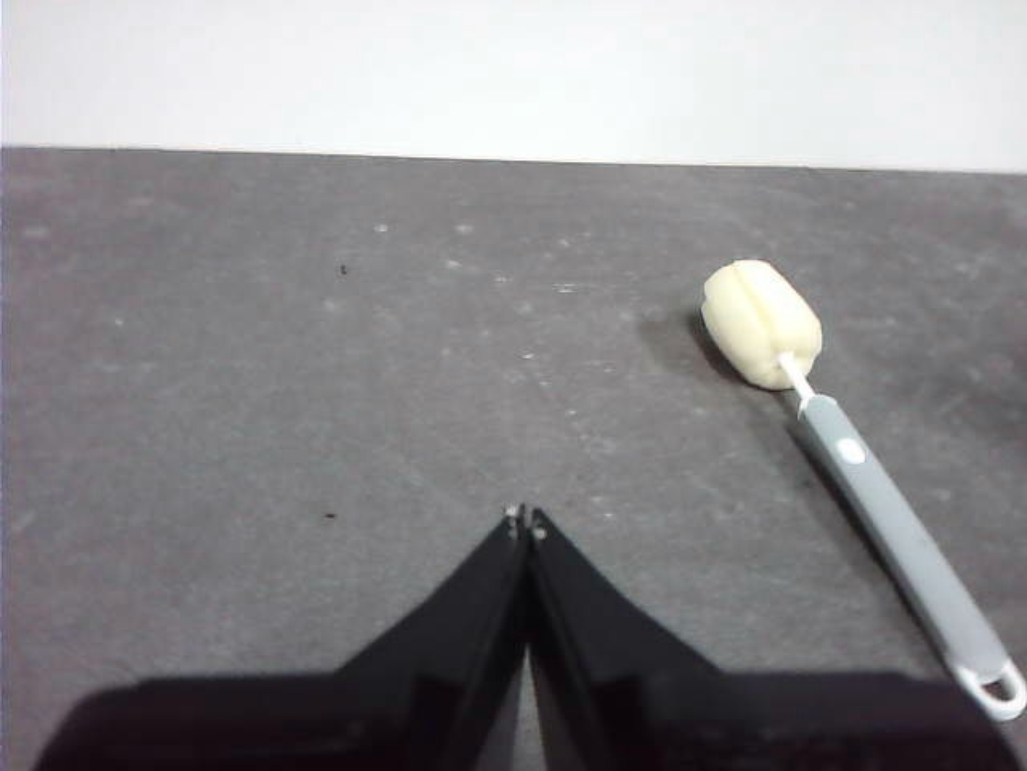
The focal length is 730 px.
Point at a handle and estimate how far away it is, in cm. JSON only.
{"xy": [979, 662], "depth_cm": 25.7}
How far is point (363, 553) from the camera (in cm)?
28.4
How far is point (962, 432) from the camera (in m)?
0.399
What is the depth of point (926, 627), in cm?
27.8
